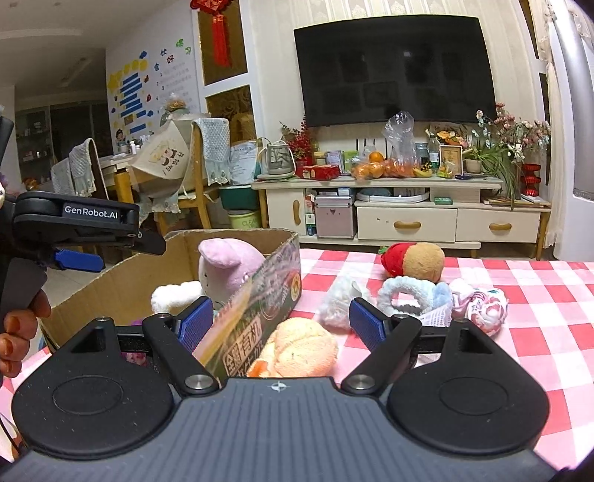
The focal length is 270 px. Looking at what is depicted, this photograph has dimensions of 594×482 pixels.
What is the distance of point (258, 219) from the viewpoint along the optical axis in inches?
68.14

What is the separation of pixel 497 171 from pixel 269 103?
1.425 m

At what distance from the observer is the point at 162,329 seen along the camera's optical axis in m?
0.085

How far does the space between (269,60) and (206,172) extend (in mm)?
862

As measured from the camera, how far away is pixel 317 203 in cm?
141.0

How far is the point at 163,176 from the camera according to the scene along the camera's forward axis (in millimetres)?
1526

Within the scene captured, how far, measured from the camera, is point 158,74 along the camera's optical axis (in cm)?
201.3

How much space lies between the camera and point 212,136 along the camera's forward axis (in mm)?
1610

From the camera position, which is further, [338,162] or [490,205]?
[338,162]

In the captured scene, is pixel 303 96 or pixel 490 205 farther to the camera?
pixel 303 96

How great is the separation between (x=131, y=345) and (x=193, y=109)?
221.6 centimetres

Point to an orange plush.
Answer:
[301,349]

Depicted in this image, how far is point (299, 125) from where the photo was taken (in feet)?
5.296

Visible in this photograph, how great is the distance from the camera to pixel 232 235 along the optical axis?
0.418 m

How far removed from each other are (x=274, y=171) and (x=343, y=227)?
0.528m

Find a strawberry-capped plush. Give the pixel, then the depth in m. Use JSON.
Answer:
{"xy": [416, 261], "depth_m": 0.346}

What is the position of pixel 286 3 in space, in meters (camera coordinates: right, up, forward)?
(0.057, 1.585, 1.360)

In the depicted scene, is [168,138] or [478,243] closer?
[478,243]

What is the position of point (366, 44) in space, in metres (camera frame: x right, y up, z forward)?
(0.488, 1.079, 1.202)
